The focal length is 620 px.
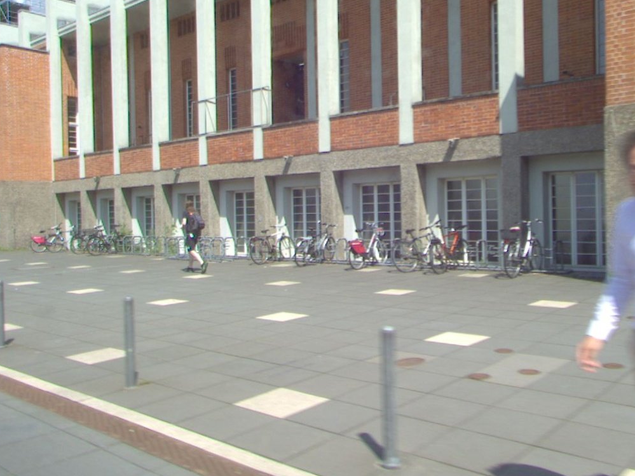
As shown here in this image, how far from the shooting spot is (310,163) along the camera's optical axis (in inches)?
745

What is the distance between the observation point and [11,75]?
95.6 feet

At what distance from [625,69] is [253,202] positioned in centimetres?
1540

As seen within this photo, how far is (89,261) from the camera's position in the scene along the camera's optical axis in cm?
2101

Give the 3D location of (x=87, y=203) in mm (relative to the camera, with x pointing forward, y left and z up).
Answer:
(28567, 10224, 1527)

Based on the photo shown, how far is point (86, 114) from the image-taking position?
2848 cm

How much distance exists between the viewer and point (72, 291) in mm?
13085

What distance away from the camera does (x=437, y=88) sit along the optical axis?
18654mm

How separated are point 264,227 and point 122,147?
9343mm

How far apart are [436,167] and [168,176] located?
11682mm

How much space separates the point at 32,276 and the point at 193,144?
814 centimetres

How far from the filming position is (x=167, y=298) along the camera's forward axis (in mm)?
11532

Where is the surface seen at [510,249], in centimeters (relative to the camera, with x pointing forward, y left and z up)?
(1228, -387, -22)

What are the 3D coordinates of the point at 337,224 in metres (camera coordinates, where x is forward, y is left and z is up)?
(18.50, -0.62, 0.39)

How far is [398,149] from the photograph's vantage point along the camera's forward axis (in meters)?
16.7

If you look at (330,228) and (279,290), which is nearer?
(279,290)

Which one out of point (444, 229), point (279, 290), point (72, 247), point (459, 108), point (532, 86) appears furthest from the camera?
point (72, 247)

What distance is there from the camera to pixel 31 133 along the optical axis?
97.8 ft

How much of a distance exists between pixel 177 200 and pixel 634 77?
17.9m

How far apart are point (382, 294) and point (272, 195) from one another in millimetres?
10295

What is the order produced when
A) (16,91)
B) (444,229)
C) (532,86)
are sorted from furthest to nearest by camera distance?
(16,91) > (444,229) > (532,86)

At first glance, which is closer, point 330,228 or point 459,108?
point 459,108
